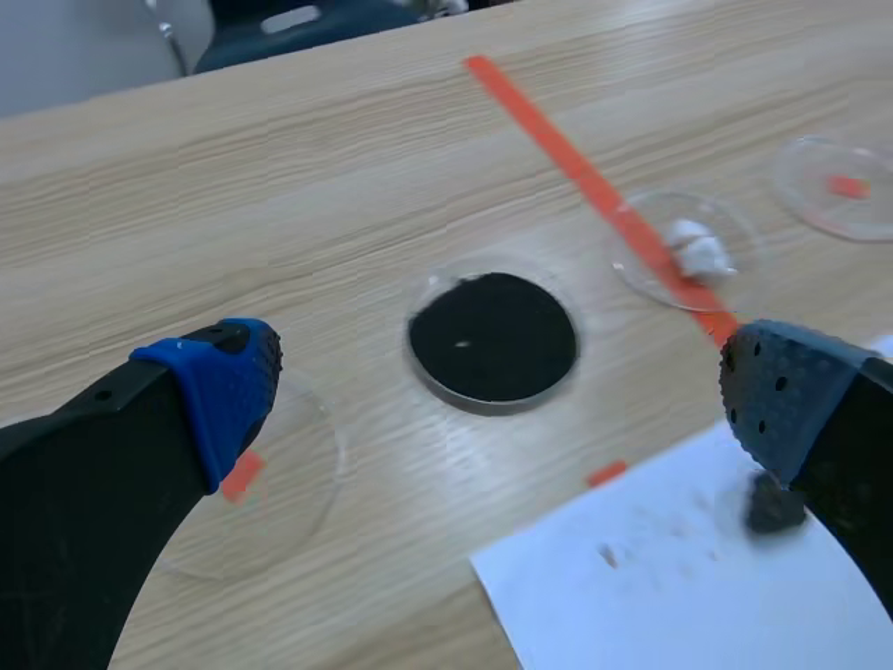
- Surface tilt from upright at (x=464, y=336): 88°
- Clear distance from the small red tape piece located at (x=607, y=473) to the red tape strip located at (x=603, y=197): 9.0 cm
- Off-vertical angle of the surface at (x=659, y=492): 90°
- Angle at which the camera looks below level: 55°
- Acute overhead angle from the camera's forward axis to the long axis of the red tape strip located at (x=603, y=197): 28°
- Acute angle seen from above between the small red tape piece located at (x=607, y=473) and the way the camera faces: 63°
